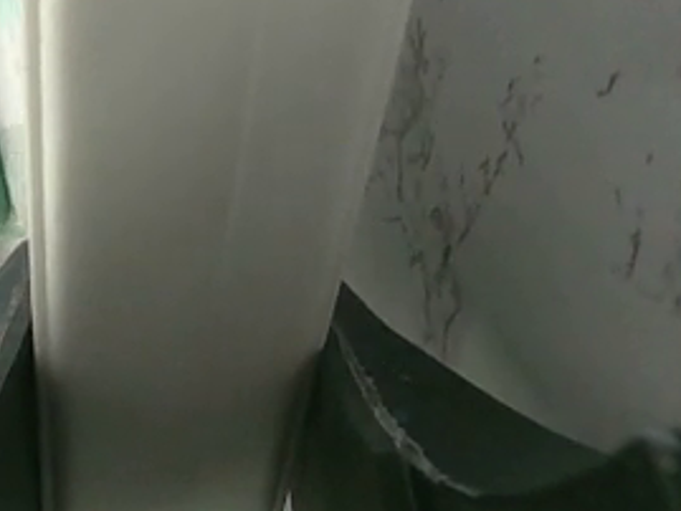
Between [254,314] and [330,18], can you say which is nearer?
[330,18]

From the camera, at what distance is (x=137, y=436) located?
107mm

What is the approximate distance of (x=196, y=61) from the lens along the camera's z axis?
0.246ft

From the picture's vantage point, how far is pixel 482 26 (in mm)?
125

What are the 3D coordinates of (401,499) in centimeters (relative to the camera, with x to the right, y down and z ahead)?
(0.4, 1.6, 7.0)

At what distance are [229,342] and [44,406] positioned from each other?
0.071 feet

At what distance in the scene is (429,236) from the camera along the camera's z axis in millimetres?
145

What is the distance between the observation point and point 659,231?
10.8 cm

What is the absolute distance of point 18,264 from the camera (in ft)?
0.426

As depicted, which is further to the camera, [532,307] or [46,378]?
[532,307]

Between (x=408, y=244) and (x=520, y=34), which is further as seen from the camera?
(x=408, y=244)

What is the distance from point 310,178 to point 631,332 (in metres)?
0.047

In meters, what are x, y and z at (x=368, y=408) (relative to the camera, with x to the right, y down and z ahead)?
(0.002, 0.013, 0.089)

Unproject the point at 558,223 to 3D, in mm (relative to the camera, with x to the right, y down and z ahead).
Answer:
(25, -4, 121)

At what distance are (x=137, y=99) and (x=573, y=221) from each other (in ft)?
0.199

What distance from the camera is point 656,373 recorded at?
114 millimetres

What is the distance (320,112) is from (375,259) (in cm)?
7.9

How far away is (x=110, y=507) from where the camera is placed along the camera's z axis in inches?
4.57

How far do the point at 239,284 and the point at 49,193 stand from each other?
2.1cm

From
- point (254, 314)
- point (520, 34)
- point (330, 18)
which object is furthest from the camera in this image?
point (520, 34)

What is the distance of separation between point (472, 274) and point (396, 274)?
0.019 meters

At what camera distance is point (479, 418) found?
0.088 meters

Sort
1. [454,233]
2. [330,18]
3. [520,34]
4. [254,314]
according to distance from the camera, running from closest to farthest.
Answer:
[330,18] < [254,314] < [520,34] < [454,233]
